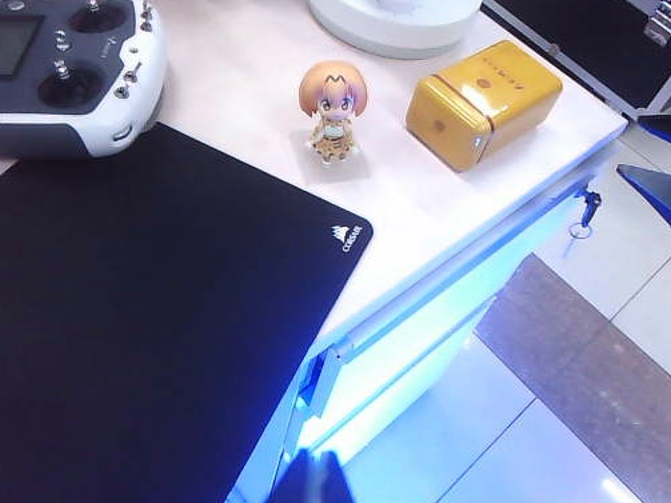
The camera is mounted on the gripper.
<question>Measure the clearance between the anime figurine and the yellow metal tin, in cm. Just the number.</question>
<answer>7.5</answer>
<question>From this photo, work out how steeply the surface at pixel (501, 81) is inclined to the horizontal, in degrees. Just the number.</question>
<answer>1</answer>
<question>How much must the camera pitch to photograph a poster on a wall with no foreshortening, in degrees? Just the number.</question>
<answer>54</answer>
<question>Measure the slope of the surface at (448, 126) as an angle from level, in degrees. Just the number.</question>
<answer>89</answer>
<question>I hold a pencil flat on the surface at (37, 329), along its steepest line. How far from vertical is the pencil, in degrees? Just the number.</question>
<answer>89</answer>
